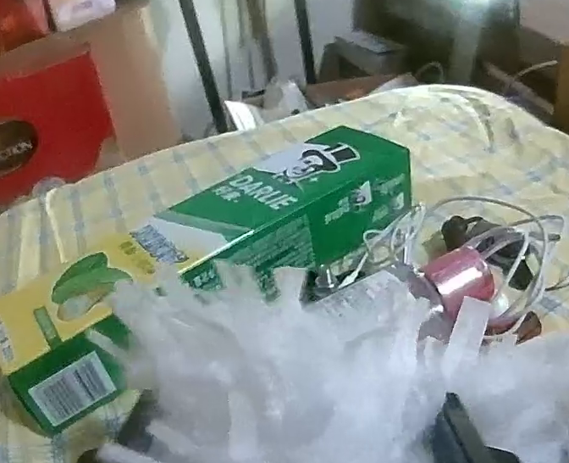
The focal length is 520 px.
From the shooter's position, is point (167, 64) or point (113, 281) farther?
point (167, 64)

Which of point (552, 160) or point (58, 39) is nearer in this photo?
point (552, 160)

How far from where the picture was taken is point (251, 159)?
40.2cm

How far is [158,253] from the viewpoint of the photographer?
9.49 inches

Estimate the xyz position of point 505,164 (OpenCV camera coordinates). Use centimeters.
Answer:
(15.5, -4.9, 34.4)

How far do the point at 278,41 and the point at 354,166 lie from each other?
0.96 m

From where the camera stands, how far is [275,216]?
250 millimetres

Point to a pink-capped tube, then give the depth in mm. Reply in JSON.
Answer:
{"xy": [455, 276], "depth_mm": 209}

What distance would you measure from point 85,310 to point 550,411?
7.25 inches

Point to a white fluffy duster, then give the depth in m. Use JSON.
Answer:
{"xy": [302, 454], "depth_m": 0.097}

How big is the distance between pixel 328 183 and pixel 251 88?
3.243 feet

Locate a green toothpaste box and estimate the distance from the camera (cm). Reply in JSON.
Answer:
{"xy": [251, 242], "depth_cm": 24.4}

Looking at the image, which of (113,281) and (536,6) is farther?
(536,6)

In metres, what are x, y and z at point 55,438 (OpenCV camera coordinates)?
(-0.105, 0.093, 0.208)

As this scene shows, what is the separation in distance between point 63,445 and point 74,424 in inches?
0.47

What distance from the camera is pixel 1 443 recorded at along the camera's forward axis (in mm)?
208

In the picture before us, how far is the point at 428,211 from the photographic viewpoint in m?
0.31

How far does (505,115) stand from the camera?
397 millimetres

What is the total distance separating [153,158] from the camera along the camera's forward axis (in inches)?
16.90

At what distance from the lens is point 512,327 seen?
0.22m
